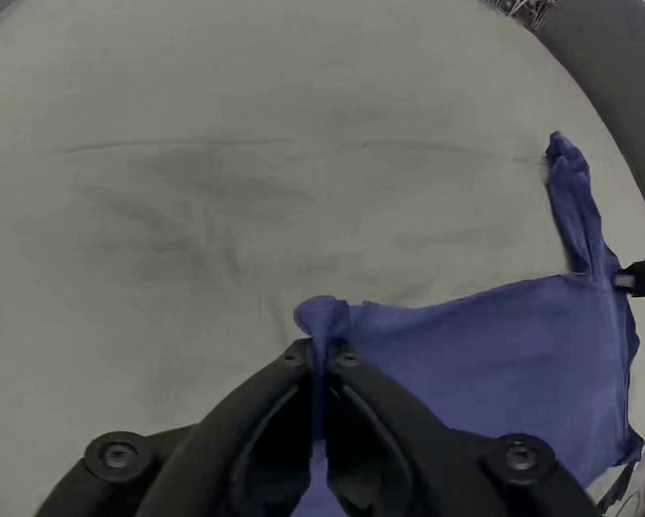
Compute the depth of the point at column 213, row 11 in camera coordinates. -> around 27.9 centimetres
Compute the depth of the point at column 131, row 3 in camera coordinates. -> around 25.6 centimetres
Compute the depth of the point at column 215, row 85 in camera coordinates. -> around 23.6 centimetres
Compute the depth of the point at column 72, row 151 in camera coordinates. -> around 17.9 centimetres
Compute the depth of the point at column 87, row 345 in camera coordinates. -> around 14.8 centimetres
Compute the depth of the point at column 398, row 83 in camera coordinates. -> around 30.3 centimetres
